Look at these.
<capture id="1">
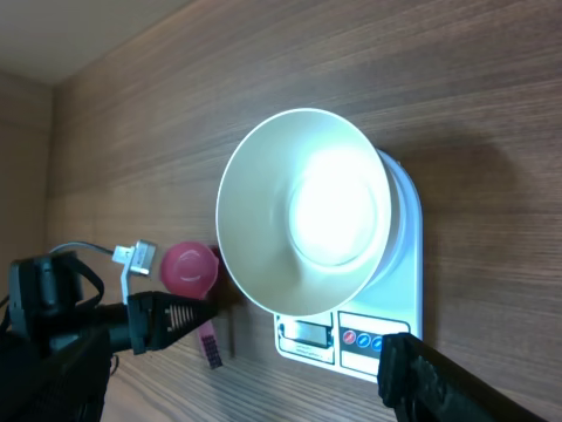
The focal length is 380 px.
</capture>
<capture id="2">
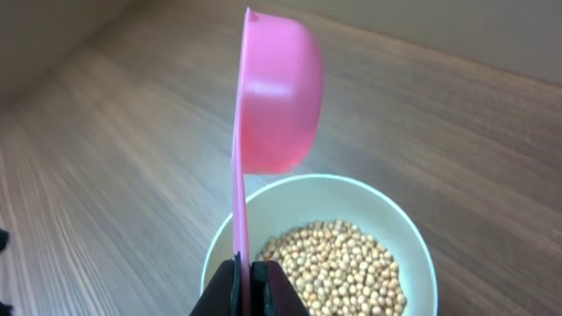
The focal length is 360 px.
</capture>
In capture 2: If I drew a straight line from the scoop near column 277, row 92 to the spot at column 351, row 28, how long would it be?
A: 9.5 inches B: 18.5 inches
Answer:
B
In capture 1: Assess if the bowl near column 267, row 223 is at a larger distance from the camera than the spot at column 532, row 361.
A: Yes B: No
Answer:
A
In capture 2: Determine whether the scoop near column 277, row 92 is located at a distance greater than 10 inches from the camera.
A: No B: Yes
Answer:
A
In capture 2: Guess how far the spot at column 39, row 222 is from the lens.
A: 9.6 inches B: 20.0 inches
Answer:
B
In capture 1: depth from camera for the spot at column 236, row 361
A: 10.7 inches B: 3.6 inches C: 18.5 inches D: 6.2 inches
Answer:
C
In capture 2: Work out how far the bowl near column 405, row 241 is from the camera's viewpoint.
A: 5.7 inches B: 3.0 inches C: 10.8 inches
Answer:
C
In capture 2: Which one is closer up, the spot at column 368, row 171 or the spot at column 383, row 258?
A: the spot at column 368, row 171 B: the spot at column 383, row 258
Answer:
B
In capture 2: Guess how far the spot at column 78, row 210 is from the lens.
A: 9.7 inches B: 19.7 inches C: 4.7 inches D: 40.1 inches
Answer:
B
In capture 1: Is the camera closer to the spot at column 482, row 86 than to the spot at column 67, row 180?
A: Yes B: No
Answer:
A
